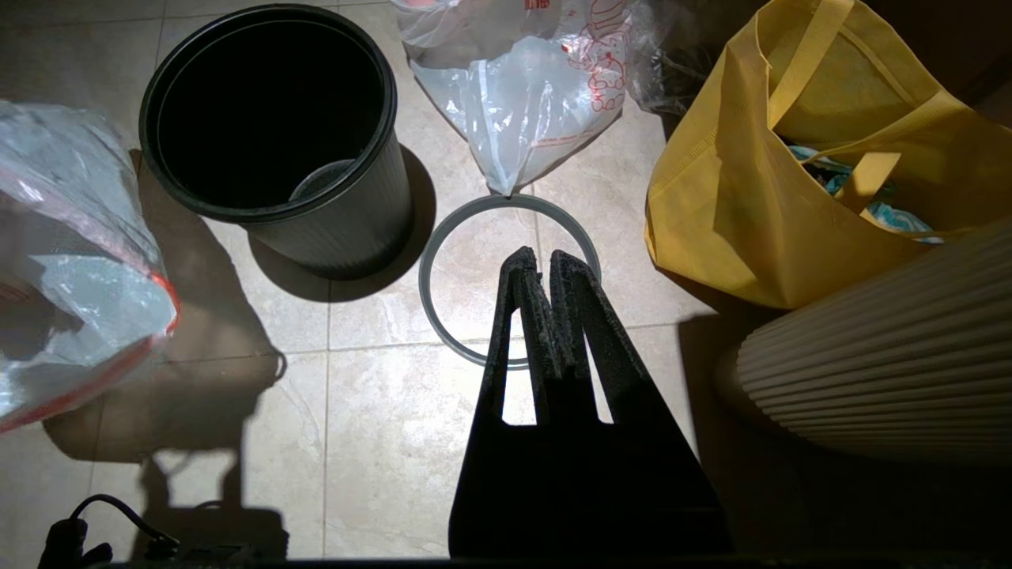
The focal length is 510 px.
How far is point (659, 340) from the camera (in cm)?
68.6
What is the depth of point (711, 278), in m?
0.637
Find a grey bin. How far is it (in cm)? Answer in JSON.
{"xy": [347, 212], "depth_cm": 58.2}
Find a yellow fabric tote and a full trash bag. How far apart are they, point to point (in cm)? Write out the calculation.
Yellow fabric tote: at (752, 197), depth ≈ 51.6 cm
Full trash bag: at (522, 86), depth ≈ 73.7 cm
Difference in the image plane ≈ 30.2 cm
Depth difference = 73.7 − 51.6 = 22.1 cm
Distance = √(difference in the image plane² + depth difference²) = √(30.2² + 22.1²) = 37.4 cm
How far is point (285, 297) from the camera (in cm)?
71.1
